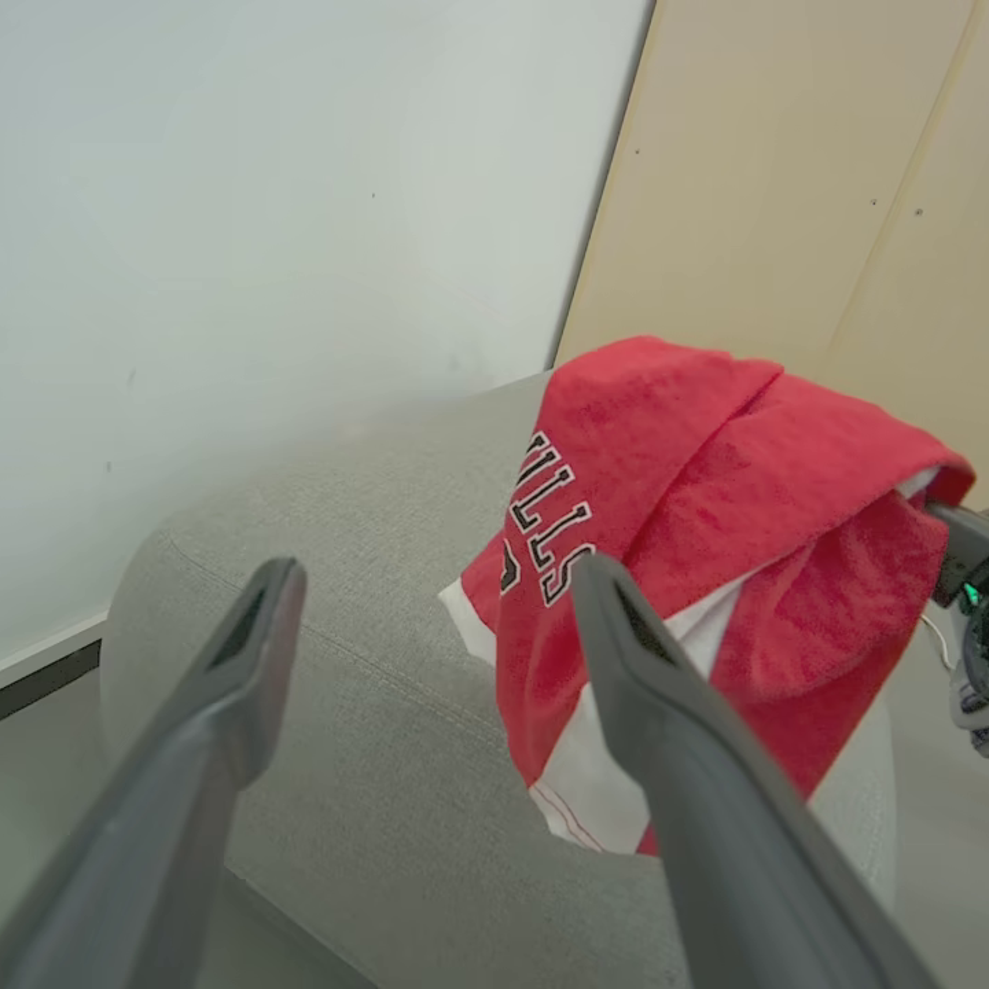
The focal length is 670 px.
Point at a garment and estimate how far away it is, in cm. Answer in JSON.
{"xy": [717, 471], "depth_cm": 18.9}
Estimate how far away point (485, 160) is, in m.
1.088
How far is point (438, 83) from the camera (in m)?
0.905
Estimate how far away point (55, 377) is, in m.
0.607
